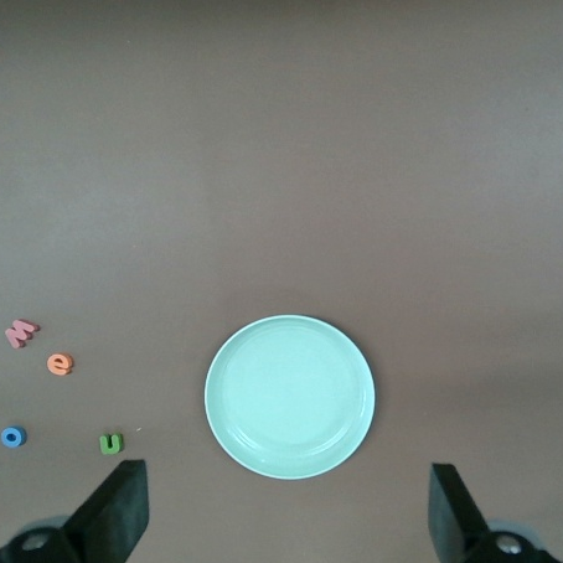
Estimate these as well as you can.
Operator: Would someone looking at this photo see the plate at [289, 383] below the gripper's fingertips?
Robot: No.
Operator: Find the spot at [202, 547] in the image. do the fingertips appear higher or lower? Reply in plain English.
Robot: The fingertips are higher in the image.
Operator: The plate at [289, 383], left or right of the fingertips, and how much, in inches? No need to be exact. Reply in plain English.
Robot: The lateral move that lines the hand up with the plate at [289, 383] is 1 in left.
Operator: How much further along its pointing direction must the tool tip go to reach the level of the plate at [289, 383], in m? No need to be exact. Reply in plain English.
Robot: Along where the gripper points, the separation between its tips and the plate at [289, 383] is 0.40 m.
